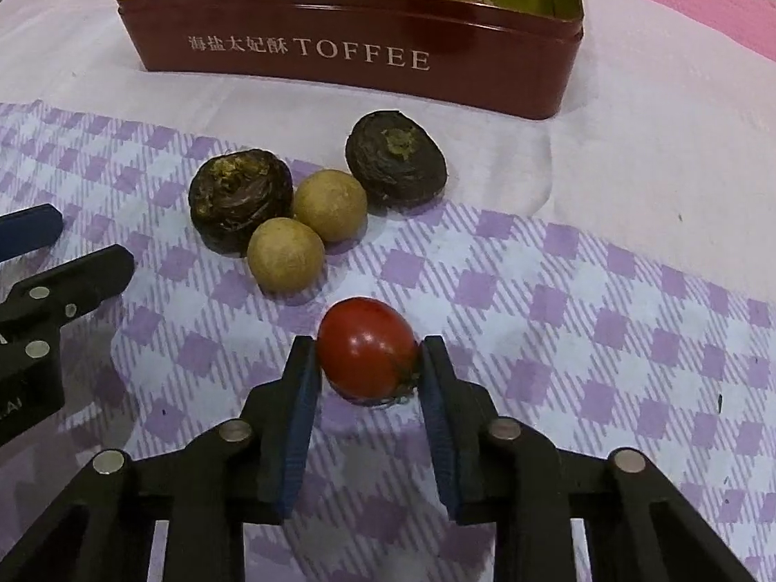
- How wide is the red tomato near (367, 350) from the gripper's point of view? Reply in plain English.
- My estimate is 2.7 cm.
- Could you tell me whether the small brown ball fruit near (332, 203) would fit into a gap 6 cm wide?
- Yes.
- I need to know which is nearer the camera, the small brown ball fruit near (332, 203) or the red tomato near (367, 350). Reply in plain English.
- Going with the red tomato.
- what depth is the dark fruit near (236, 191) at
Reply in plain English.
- Looks like 13.8 cm.
